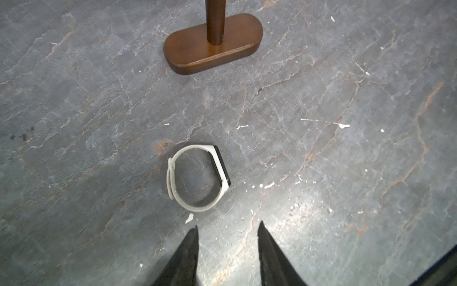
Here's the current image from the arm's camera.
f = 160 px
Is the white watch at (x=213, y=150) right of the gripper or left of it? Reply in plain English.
Looks like left.
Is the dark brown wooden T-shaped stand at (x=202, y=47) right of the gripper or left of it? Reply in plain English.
Looks like left.
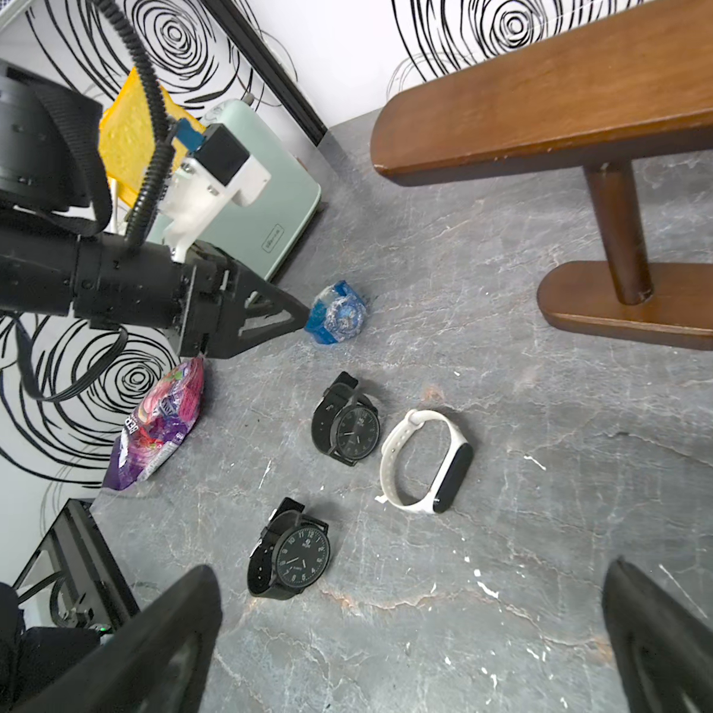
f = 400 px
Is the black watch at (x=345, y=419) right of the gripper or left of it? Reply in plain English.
Looks like left.
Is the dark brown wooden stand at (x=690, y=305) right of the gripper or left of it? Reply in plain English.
Looks like right.
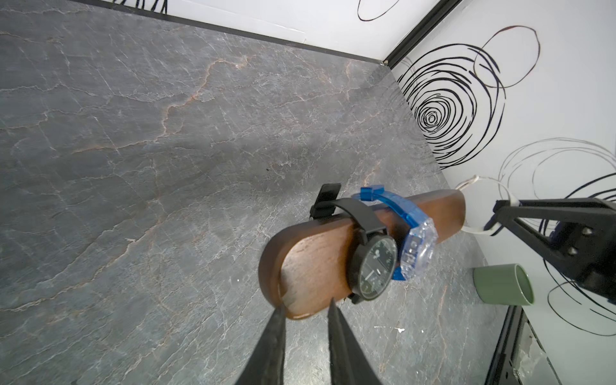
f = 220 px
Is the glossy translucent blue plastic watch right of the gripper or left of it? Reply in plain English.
Looks like right.
